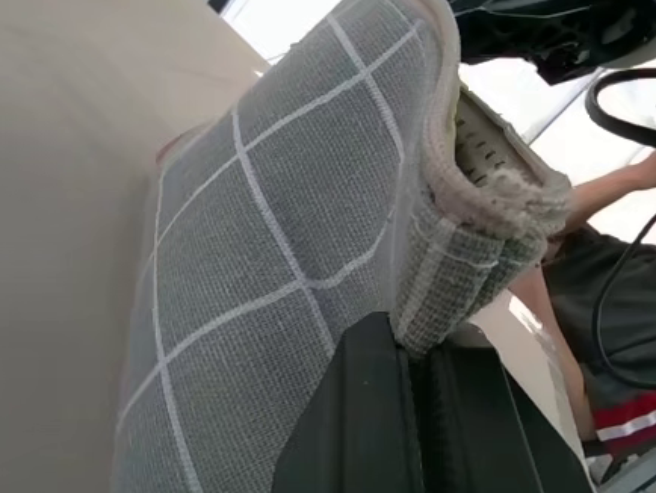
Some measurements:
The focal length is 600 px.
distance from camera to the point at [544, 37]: 18.3 cm
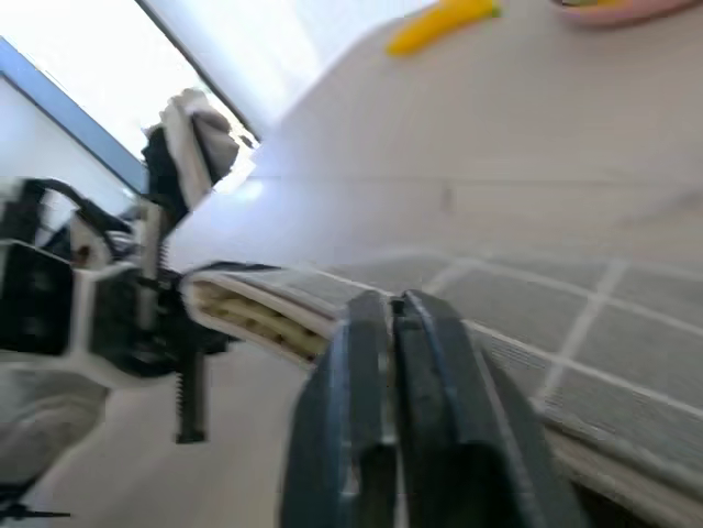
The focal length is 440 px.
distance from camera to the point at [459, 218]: 28.9 cm
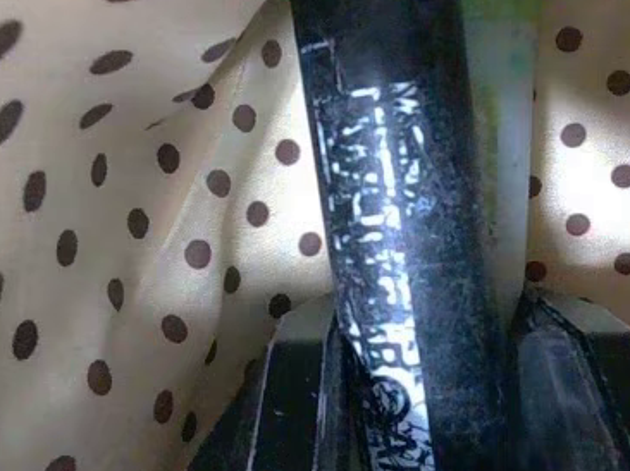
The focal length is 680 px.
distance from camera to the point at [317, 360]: 7.5 cm
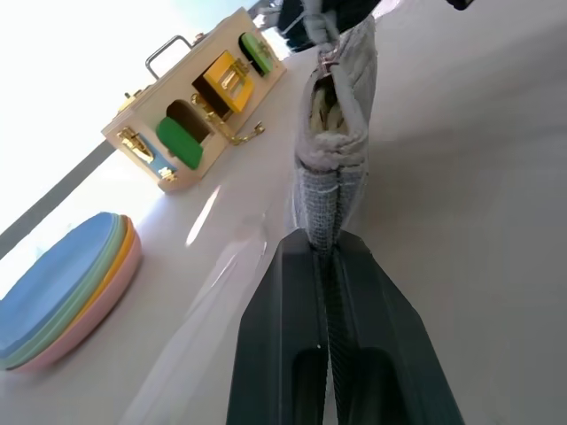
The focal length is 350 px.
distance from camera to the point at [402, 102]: 27.8 cm
